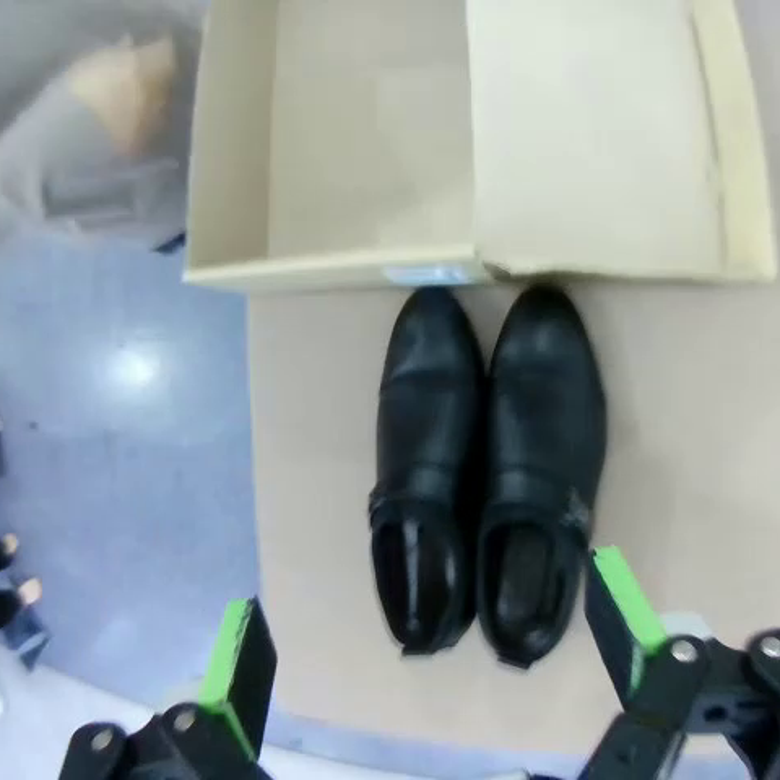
- range to the shoes: 39 centimetres
- the shoes major axis length: 27 centimetres
